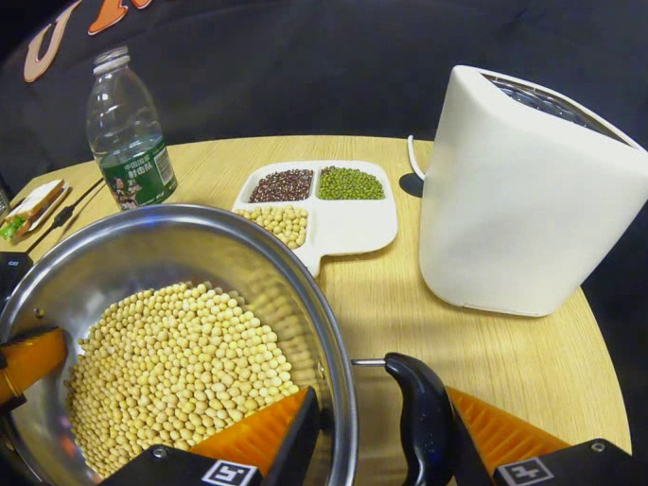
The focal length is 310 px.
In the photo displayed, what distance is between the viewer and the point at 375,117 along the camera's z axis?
0.486m

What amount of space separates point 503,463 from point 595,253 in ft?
0.542

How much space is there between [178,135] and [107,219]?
1.420 feet

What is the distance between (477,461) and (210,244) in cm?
19.7

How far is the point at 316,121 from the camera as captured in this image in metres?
0.504

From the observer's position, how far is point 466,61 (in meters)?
0.388

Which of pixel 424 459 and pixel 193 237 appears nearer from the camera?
pixel 424 459

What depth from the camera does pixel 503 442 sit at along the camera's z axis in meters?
0.069

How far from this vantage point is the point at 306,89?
46.6 centimetres

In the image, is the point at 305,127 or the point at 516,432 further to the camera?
the point at 305,127

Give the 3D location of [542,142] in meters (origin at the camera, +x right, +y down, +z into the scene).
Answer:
(0.103, -0.062, 0.120)

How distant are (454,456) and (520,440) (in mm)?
30

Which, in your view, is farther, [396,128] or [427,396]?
[396,128]

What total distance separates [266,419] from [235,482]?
0.049 m

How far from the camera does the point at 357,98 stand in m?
0.469

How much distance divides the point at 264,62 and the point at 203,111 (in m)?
0.150

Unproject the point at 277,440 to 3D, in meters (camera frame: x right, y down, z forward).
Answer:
(-0.019, 0.076, 0.088)

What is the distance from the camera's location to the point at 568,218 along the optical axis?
13.8 cm

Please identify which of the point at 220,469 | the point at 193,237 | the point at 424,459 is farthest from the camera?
the point at 193,237

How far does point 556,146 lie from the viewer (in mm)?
116

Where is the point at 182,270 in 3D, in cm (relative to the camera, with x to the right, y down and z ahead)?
(-11.0, 2.0, 22.3)

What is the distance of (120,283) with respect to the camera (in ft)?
0.710

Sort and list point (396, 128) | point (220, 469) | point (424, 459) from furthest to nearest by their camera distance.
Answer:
point (396, 128) > point (424, 459) > point (220, 469)
